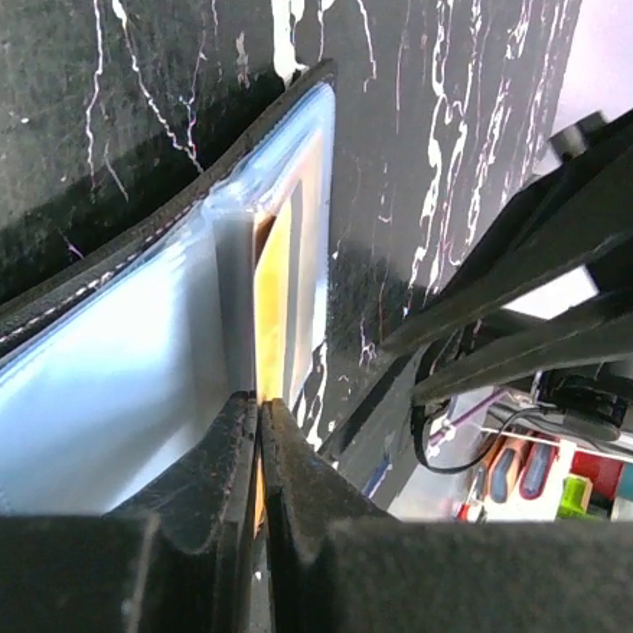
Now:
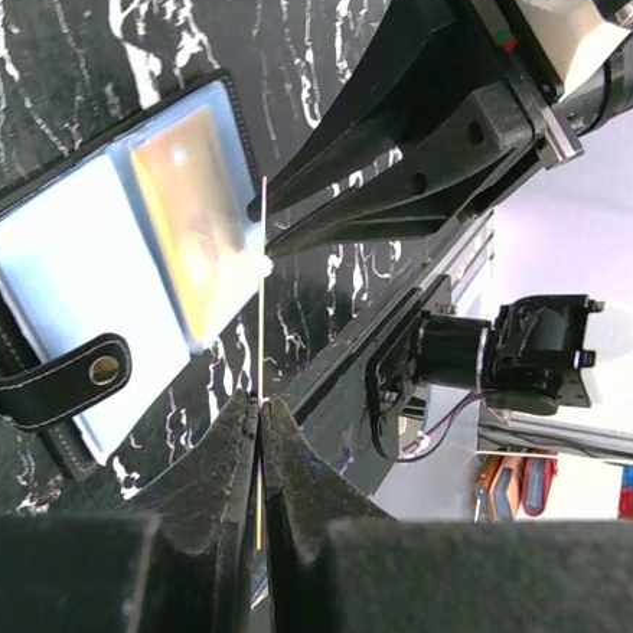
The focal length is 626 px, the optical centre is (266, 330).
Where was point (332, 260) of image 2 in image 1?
[418, 252]
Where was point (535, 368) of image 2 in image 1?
[607, 394]
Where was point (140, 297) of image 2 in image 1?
hidden
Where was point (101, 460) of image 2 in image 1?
hidden
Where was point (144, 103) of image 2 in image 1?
[278, 62]
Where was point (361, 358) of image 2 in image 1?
[416, 356]
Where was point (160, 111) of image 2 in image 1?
[298, 78]
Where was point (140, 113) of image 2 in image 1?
[273, 79]
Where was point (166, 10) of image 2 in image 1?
out of view
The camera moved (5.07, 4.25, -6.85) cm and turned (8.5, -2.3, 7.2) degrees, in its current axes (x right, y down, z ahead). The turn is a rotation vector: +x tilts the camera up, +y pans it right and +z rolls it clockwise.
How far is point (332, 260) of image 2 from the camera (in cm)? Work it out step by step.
Same point in image 1: (418, 252)
Lens distortion: small
Without the rotation = (418, 252) rotated by (-8.5, 2.3, -7.2) degrees = (438, 325)
Shift in x = 438 - 332 = 106 px
Pixels from centre = 438 - 266 = 172 px
Depth = (focal length * move right - pixels from centre * move ahead) / shift = (626 * 5.07 - 172 * (-6.85)) / 106 = (3173.82 - (-1178.2)) / 106 = 4352.02 / 106 = 41.1 cm
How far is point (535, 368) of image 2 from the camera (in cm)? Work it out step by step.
Same point in image 1: (607, 394)
Lens distortion: small
Without the rotation = (607, 394) rotated by (-8.5, 2.3, -7.2) degrees = (660, 445)
Shift in x = 660 - 535 = 125 px
Pixels from centre = 660 - 266 = 394 px
Depth = (focal length * move right - pixels from centre * move ahead) / shift = (626 * 5.07 - 394 * (-6.85)) / 125 = (3173.82 - (-2698.9)) / 125 = 5872.72 / 125 = 47.0 cm
